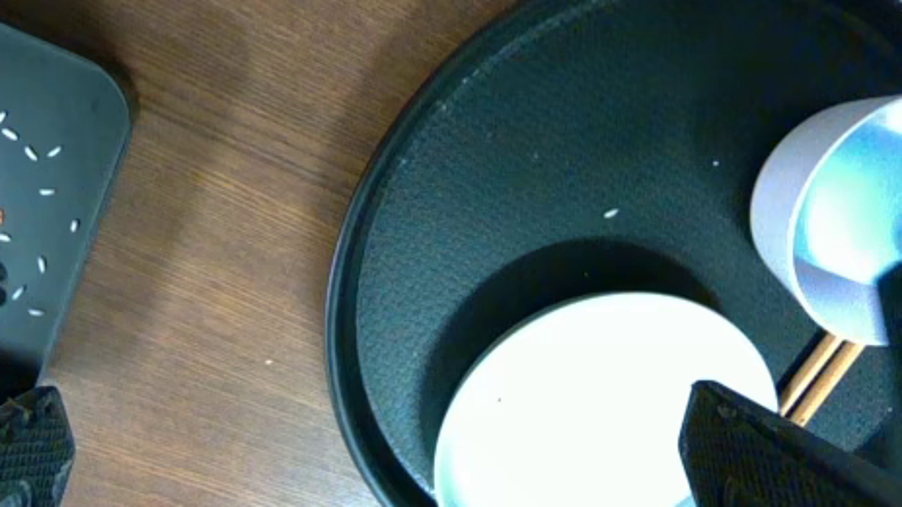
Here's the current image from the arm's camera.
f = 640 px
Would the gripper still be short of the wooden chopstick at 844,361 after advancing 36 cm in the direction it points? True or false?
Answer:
False
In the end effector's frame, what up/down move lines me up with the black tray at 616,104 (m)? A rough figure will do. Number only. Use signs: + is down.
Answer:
0.02
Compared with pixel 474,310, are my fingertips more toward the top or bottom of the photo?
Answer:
Bottom
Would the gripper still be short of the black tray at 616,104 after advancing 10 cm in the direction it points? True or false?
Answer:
True
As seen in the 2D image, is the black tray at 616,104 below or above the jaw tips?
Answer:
Above
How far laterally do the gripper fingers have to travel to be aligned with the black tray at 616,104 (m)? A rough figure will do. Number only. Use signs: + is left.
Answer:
-0.11
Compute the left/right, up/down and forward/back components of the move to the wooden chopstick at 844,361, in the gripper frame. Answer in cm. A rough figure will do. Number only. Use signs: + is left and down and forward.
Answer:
(-26, 17, 20)
